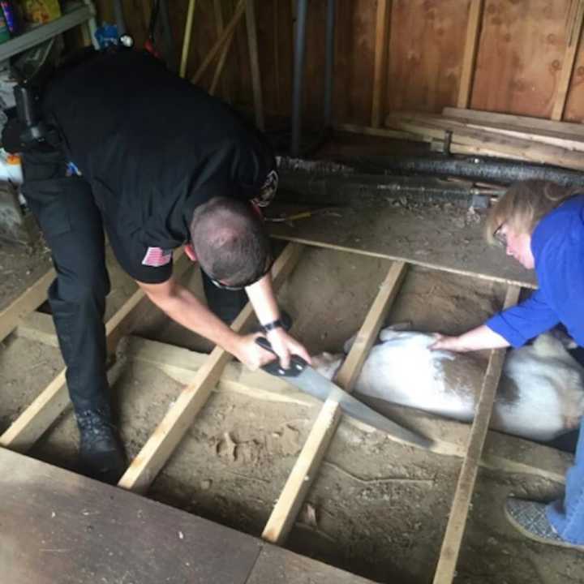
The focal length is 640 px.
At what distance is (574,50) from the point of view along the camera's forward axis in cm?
322

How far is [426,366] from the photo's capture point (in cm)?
216

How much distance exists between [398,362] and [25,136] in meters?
1.39

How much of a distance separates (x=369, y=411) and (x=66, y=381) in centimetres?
101

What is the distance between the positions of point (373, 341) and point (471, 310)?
20.8 inches

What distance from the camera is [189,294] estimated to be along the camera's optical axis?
76.4 inches

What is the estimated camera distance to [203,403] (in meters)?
2.23

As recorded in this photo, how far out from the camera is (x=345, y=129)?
3.94m

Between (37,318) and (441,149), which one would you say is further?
(441,149)

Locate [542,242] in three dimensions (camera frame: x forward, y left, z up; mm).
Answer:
(1520, -592, 116)

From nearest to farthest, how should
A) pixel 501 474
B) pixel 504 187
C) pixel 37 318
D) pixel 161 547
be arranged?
pixel 161 547 → pixel 501 474 → pixel 37 318 → pixel 504 187

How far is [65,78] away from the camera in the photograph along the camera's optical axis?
1.95 meters

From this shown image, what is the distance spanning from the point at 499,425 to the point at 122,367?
4.48 ft

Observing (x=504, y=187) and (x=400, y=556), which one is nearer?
(x=400, y=556)

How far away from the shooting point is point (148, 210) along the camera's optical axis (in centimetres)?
168

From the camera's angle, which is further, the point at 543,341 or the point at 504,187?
the point at 504,187

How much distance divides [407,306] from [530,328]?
2.35 ft

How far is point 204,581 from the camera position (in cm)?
159

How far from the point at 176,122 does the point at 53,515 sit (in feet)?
3.70

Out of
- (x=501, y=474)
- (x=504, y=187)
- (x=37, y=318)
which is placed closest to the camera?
(x=501, y=474)

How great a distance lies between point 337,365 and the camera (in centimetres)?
225

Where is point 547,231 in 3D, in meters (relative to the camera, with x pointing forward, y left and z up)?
(1.52, -0.60, 0.14)

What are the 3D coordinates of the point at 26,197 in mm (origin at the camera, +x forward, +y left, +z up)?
(2076, 859, 306)
